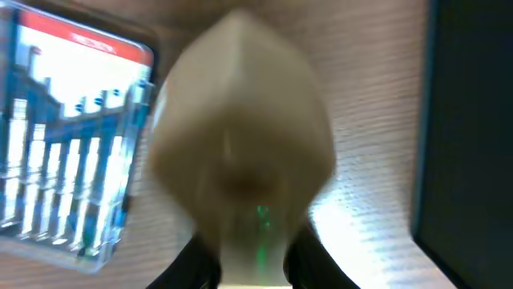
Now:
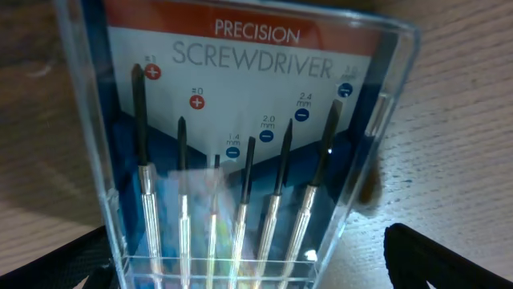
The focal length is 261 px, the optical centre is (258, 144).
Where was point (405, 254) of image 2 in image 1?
on the gripper
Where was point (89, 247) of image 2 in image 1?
on the gripper
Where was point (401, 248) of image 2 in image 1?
on the gripper
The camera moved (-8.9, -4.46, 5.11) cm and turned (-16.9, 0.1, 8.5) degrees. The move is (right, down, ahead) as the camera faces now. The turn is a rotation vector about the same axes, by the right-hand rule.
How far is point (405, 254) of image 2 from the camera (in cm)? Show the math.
In image 1: it moves with the camera, so can't triangulate
Depth by eye ≈ 8.2 cm
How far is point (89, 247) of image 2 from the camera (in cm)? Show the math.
In image 1: it moves with the camera, so can't triangulate
Depth by eye ≈ 7.4 cm
